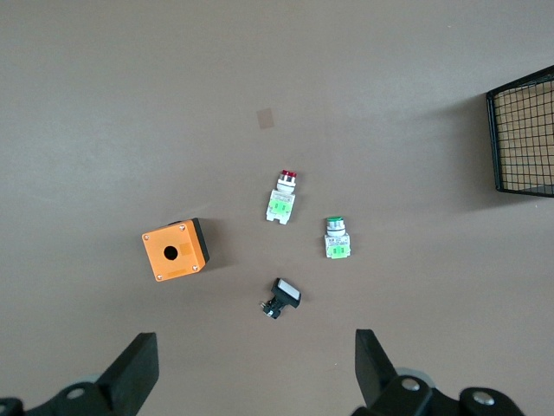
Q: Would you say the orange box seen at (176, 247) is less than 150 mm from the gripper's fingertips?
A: no
